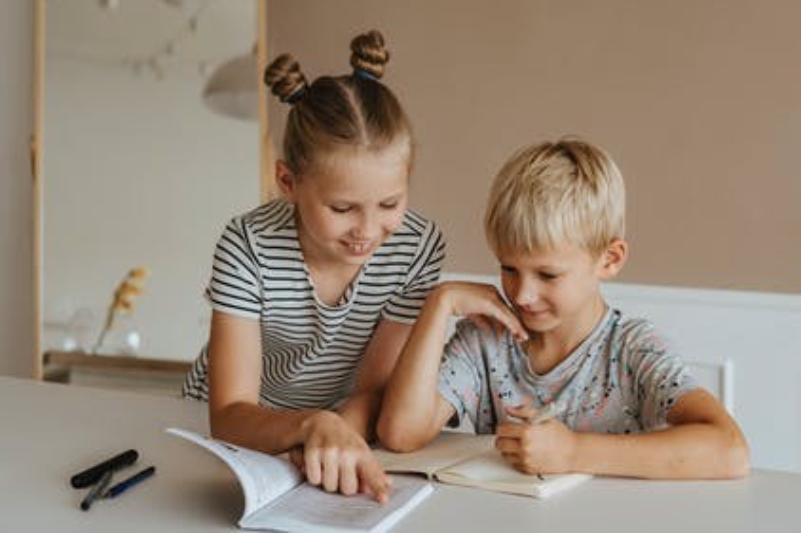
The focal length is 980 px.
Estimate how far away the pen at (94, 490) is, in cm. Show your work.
Edge pixels: (114, 474), (80, 509)
Actual size parallel to the image plane ≈ 5.4 cm
Size in pixels = √((114 − 80)² + (509 − 474)²) = 49 px
Depth = focal length × actual size ÷ size in pixels = 980 × 5.4 ÷ 49 = 108.0 cm
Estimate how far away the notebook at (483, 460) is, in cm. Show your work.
Edge pixels: (375, 450), (577, 485)
Actual size parallel to the image plane ≈ 24.7 cm
Size in pixels = √((577 − 375)² + (485 − 450)²) = 205 px
Depth = focal length × actual size ÷ size in pixels = 980 × 24.7 ÷ 205 = 118.1 cm
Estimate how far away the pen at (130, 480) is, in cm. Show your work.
Edge pixels: (104, 497), (155, 467)
Actual size parallel to the image plane ≈ 6.9 cm
Size in pixels = √((155 − 104)² + (497 − 467)²) = 59 px
Depth = focal length × actual size ÷ size in pixels = 980 × 6.9 ÷ 59 = 114.6 cm
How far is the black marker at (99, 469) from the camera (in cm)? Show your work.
Edge pixels: (70, 486), (138, 453)
Actual size parallel to the image plane ≈ 8.9 cm
Size in pixels = √((138 − 70)² + (486 − 453)²) = 76 px
Depth = focal length × actual size ÷ size in pixels = 980 × 8.9 ÷ 76 = 114.8 cm
